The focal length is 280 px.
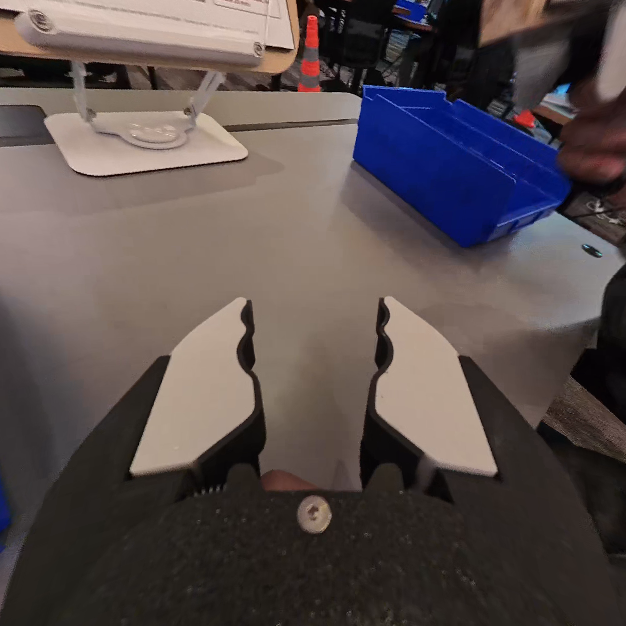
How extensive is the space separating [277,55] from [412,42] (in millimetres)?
3988

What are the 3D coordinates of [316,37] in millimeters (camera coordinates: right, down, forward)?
(23, -1466, 1533)

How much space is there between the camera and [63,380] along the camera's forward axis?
0.192 m

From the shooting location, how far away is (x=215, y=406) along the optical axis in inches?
2.87

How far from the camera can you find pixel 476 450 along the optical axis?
0.202ft

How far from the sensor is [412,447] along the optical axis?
63 millimetres

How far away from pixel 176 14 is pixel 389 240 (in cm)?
31.5

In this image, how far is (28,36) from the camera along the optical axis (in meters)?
0.230

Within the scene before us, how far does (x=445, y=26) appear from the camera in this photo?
2635mm

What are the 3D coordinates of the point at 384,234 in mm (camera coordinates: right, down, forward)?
(97, -105, 379)

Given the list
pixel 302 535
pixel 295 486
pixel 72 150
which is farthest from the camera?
pixel 72 150

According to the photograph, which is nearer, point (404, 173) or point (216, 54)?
point (216, 54)

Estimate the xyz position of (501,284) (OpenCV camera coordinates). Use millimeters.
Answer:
(244, -36, 358)

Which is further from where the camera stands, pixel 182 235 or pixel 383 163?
pixel 383 163

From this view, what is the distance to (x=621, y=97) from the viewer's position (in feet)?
0.607

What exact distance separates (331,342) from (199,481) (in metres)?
0.195

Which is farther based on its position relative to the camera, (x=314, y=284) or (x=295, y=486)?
(x=314, y=284)

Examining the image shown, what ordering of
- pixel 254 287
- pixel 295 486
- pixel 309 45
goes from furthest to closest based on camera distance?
pixel 309 45, pixel 254 287, pixel 295 486

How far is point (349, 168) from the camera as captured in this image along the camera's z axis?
19.08 inches

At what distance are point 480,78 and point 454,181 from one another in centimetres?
194.4

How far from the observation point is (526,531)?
1.91 inches

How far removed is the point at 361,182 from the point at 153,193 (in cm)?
30.3

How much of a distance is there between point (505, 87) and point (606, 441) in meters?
1.849
